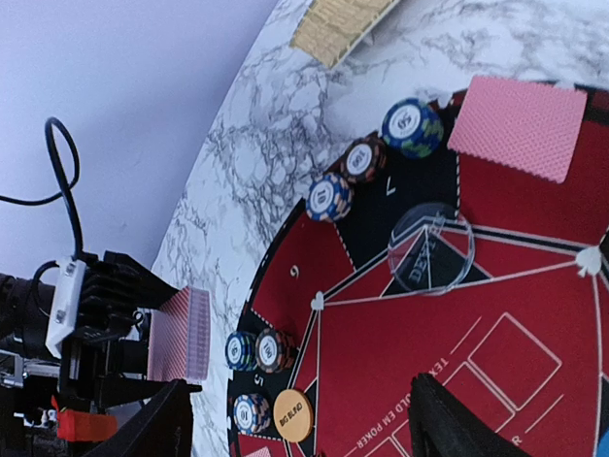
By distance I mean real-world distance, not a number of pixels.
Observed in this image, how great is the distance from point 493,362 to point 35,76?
27.99 inches

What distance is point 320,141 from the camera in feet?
1.089

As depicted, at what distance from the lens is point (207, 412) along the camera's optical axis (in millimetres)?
367

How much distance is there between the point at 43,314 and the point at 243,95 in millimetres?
447

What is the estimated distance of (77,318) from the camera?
130 mm

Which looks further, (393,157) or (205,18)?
(205,18)

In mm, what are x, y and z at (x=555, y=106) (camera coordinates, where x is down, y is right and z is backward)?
(-76, 157, -160)

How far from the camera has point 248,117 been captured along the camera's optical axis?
476 millimetres

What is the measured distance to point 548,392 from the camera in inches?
5.11

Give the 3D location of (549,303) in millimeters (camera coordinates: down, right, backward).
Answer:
(40, 132, -144)

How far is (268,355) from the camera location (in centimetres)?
27.9

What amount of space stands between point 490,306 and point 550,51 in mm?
177

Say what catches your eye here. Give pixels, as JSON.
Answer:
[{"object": "clear disc", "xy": [431, 250]}]

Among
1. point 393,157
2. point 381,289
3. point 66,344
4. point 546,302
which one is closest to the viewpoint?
point 546,302

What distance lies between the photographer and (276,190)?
14.52 inches

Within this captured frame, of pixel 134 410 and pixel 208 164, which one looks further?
pixel 134 410

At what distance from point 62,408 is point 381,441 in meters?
0.902

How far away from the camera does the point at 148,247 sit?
0.681m
